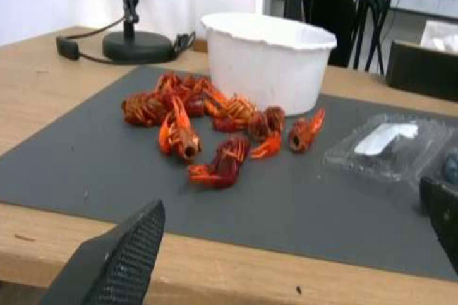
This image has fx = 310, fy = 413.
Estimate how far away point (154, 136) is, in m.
0.389
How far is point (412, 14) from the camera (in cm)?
231.6
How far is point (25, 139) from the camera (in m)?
0.347
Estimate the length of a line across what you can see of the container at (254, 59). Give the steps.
Actual size ≈ 18.4 cm
Edges: (207, 49), (323, 75)
Apparent size = √((323 − 207)² + (75 − 49)²) = 119 px
